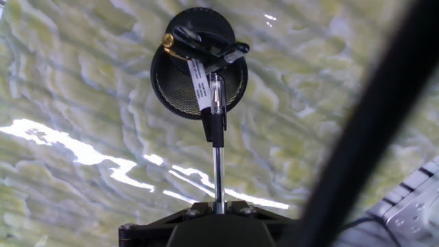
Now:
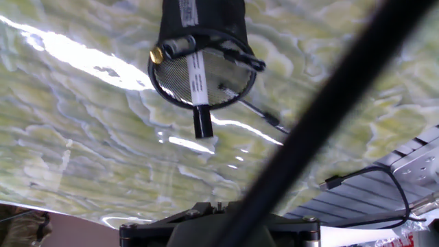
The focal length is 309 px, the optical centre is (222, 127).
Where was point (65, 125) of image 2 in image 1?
[57, 160]
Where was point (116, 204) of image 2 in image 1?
out of view
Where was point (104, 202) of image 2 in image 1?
out of view
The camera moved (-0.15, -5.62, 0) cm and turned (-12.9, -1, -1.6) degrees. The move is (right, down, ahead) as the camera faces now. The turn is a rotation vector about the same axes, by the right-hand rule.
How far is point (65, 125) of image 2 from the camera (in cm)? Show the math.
In image 1: (57, 160)
Lens distortion: small
With the camera's turn undone = (57, 160) rotated by (12.9, 1, 1.6) degrees = (64, 86)
Parallax in y = 86 − 125 = -39 px
Pixels from centre = 86 − 127 = -41 px
Depth = (focal length × move down − pixels from centre × move ahead) ÷ parallax = (309 × (-5.62) − (-41) × 0) ÷ (-39) = (-1736.58 − 0) ÷ (-39) = -1736.58 ÷ (-39) = 44.5 cm
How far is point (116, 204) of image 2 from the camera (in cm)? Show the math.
In image 1: out of view, so can't triangulate
Estimated depth ≈ 60.7 cm
